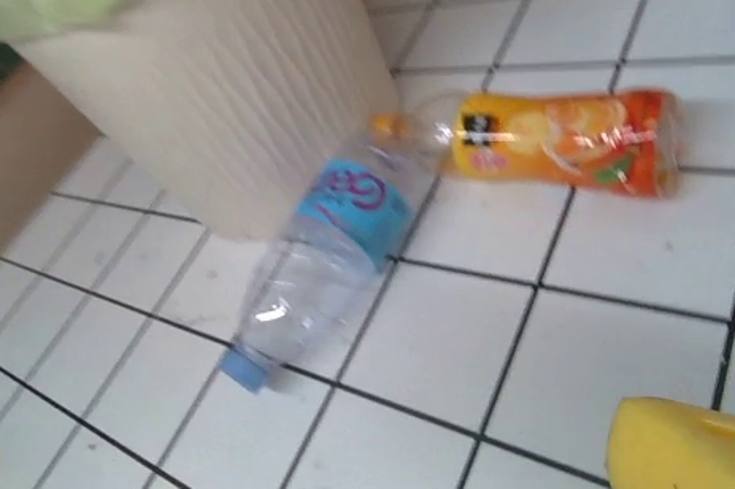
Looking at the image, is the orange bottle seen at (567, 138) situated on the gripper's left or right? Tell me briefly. Confirmed: right.
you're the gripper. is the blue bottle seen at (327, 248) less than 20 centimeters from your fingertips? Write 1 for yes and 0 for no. 0
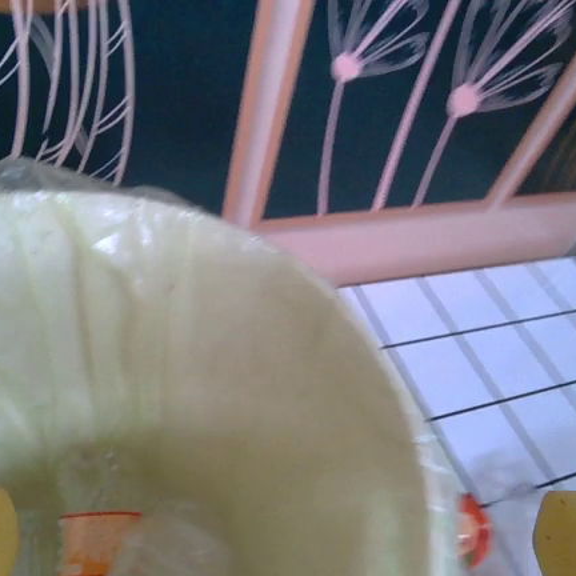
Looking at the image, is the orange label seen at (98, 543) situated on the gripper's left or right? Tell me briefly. Confirmed: left.
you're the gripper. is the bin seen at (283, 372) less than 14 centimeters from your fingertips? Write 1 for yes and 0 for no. 0
